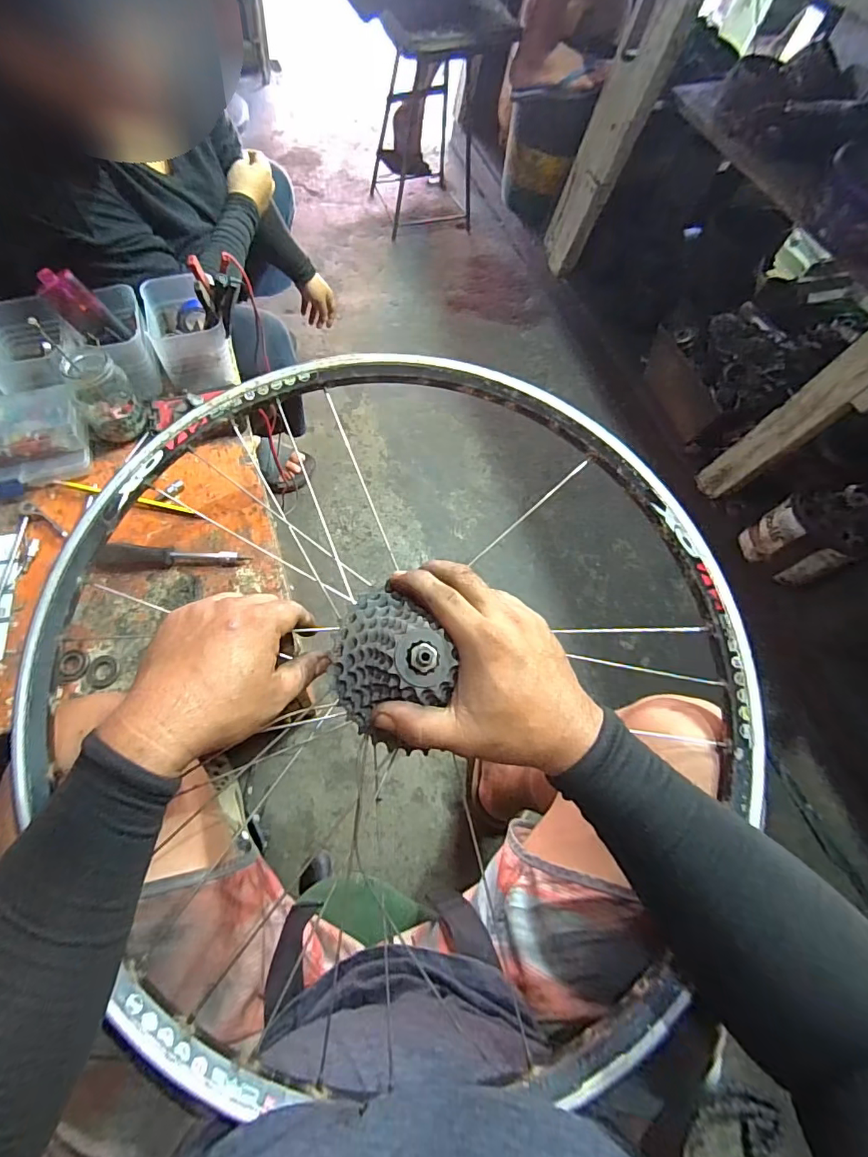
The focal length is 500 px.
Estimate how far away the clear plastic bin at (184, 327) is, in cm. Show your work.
Endpoints: (165, 276), (212, 392)
Real span ≈ 15.9 cm
Span in pixels = sqrt((212 - 165)^2 + (392 - 276)^2) = 125 px
Distance = focal length * real span / span in pixels = 500 * 15.9 / 125 = 63.6 cm
